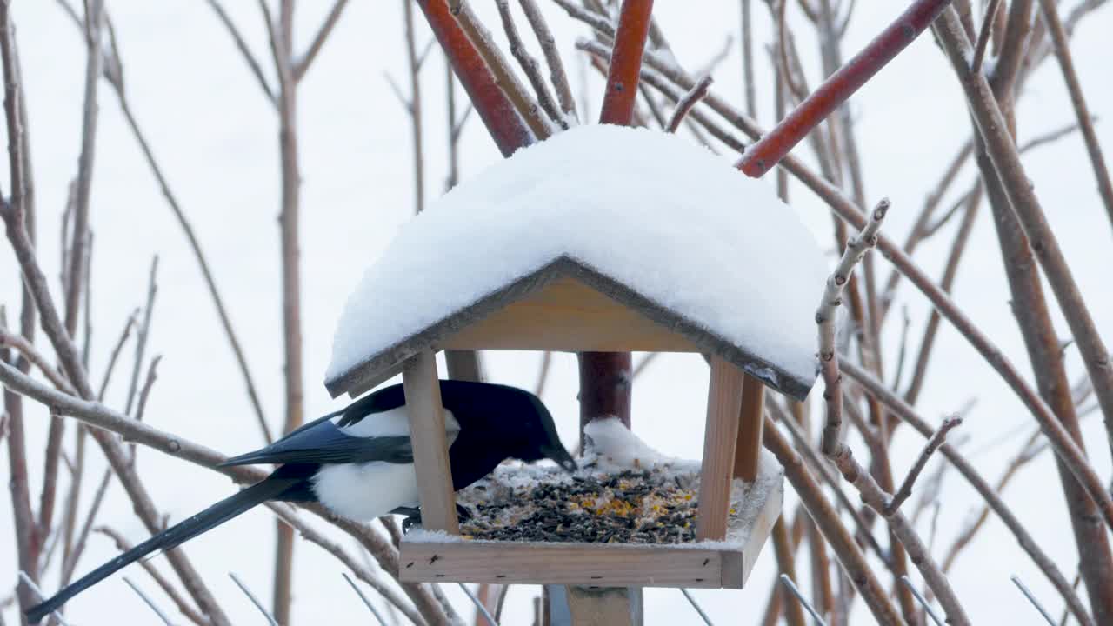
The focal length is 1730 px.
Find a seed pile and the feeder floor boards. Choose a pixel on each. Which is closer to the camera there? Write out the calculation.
Seed pile: at (585, 508), depth ≈ 126.6 cm
Feeder floor boards: at (603, 547), depth ≈ 114.6 cm
Depths: 114.6 < 126.6
Closer: feeder floor boards
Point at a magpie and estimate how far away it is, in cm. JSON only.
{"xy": [365, 464], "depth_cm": 135.9}
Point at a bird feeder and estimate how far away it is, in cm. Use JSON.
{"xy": [596, 293], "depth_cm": 114.7}
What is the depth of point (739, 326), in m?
1.09
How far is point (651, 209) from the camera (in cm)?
111.6
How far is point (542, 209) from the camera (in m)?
1.11
